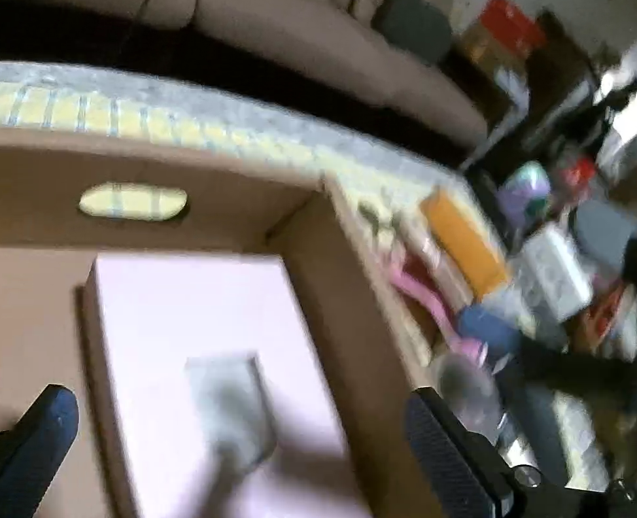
Input: Tell me how far into the scene the spot at pixel (x=86, y=440) sits, measured from the camera. Measure in mm.
Output: 157
Input: Tell me how far into the scene the spot at pixel (x=282, y=61) sits, measured from the camera. Measure in mm.
Output: 888
Input: Tell me how far into the scene the spot at pixel (x=504, y=370) sits, measured from the camera. Measure in mm.
Output: 371
Input: Tell me how far into the scene the spot at pixel (x=10, y=50) sits, measured from the camera. Measure in mm.
Output: 570
Input: Tell me how far into the scene the spot at pixel (x=173, y=390) sits, measured from the camera. Measure in mm.
Output: 161
